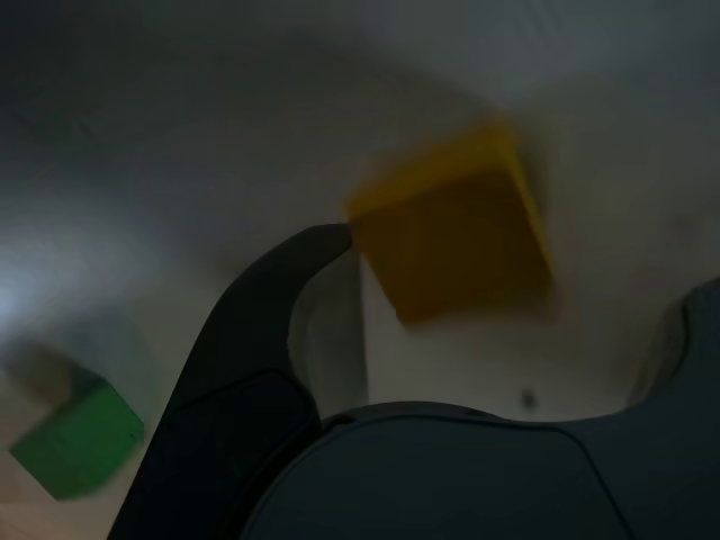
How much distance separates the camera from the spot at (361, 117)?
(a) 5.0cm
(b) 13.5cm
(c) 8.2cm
(b)
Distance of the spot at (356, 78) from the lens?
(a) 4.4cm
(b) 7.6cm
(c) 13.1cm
(c)
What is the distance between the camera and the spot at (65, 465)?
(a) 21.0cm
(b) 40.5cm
(a)
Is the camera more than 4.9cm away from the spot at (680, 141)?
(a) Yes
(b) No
(a)
